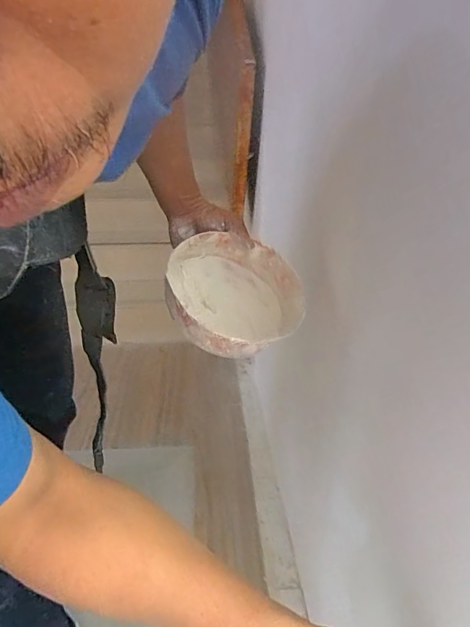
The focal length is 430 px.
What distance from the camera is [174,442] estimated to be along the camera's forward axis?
129.1cm

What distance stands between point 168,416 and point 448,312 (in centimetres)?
115.1

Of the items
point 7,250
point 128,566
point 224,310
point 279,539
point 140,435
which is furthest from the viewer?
point 140,435

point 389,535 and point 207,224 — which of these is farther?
point 207,224

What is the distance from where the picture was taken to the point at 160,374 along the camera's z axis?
1598 millimetres

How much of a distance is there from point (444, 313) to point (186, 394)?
1.233m

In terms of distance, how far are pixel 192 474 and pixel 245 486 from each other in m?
0.151

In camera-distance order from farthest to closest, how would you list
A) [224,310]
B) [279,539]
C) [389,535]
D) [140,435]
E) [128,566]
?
1. [140,435]
2. [279,539]
3. [224,310]
4. [389,535]
5. [128,566]

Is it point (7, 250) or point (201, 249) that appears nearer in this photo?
point (7, 250)

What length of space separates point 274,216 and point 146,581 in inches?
20.85

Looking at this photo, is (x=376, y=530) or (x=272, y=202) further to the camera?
(x=272, y=202)

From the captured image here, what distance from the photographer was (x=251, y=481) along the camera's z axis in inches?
45.85

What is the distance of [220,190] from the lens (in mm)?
688

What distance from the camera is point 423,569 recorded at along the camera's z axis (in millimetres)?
405

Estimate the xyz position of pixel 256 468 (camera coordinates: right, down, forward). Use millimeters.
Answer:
(59, 429, 1193)

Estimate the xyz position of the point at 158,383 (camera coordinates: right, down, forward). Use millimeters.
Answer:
(-276, 252, 1545)

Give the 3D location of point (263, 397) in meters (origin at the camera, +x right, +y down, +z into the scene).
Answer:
(0.089, 0.264, 1.358)

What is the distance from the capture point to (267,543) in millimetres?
1002

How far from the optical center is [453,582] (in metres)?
0.356

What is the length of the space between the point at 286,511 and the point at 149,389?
66.2 centimetres

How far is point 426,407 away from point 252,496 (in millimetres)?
819

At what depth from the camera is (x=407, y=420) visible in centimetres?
44.4

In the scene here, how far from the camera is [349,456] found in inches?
23.71
